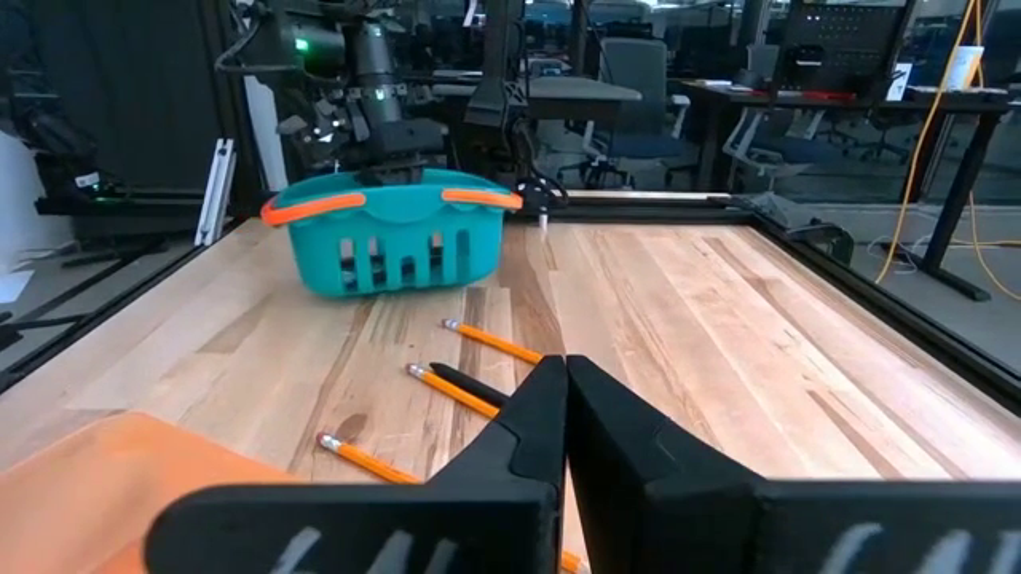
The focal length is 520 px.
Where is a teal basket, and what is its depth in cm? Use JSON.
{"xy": [391, 238], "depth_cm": 46.1}
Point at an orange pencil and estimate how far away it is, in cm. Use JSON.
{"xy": [455, 326], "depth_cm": 46.5}
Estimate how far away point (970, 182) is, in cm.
271.9
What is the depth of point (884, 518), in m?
0.03
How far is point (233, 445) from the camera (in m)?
0.32
